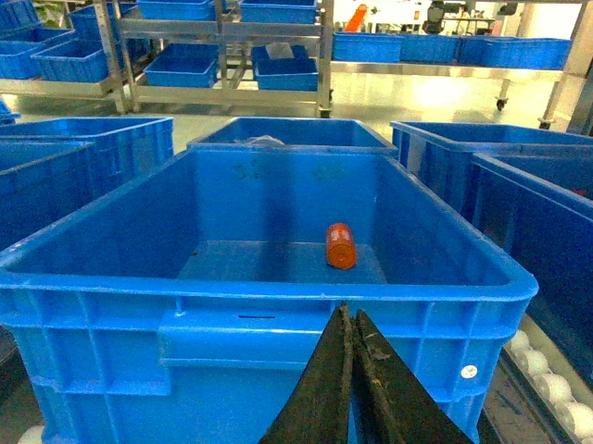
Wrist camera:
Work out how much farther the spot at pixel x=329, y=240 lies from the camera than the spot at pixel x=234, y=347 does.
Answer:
about 35.0 cm
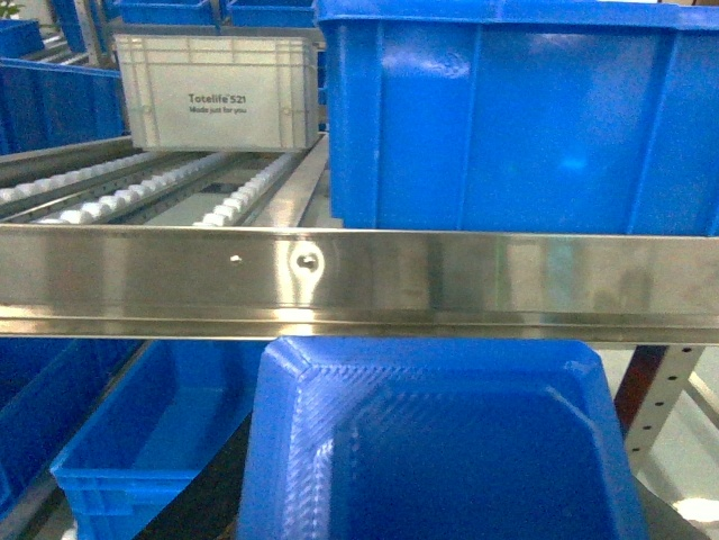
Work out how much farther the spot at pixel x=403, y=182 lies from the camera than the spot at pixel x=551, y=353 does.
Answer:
about 26.1 cm
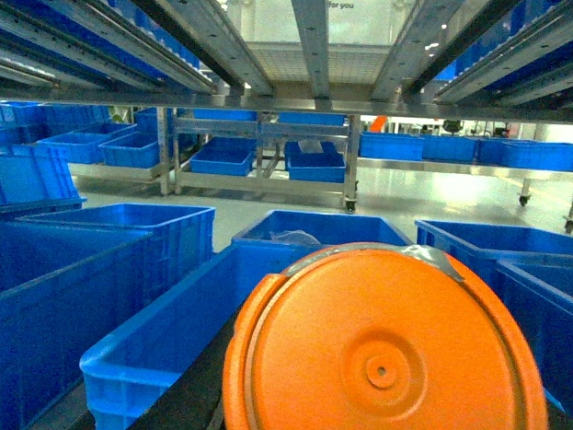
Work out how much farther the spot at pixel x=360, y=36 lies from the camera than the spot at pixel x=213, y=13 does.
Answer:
about 24.5 cm
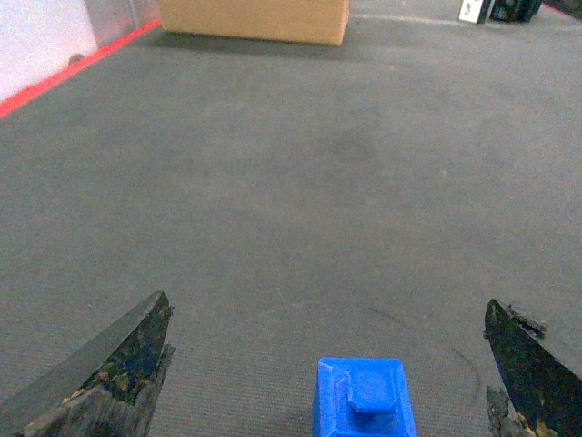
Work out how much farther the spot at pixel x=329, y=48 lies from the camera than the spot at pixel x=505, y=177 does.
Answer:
about 39.8 cm
